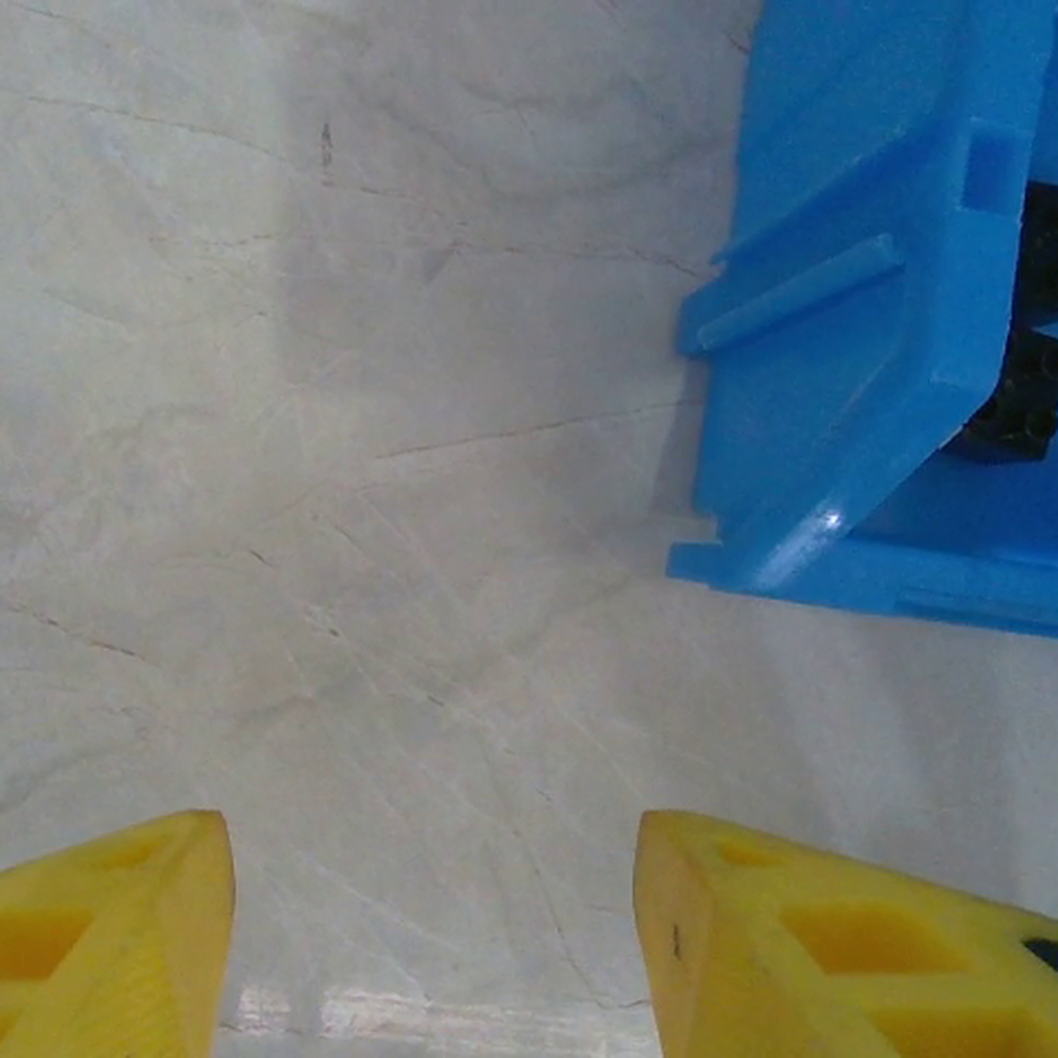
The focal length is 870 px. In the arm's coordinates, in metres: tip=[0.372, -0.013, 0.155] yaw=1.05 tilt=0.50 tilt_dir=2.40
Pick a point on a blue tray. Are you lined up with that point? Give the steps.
Blue tray: pixel (902, 122)
Spot straight below the gripper: (368, 683)
Gap right in the image ≈ 0.082 m
Gap up in the image ≈ 0.101 m
Image right, in the arm's axes = (cos(yaw), sin(yaw)) = (cos(1.05), sin(1.05)) = (0.498, 0.867)
Image up, in the arm's axes = (-sin(yaw), cos(yaw)) = (-0.867, 0.498)
Move = gap right · image right + gap up · image up = 0.082 · (0.498, 0.867) + 0.101 · (-0.867, 0.498) = (-0.047, 0.121) m
Goal = tip + move = (0.372, -0.013) + (-0.047, 0.121) = (0.325, 0.108) m
Distance to move = √((-0.047)² + 0.121²) = 0.130 m
Lined up (within 0.02 m)? 0.130 ≥ 0.02, so no
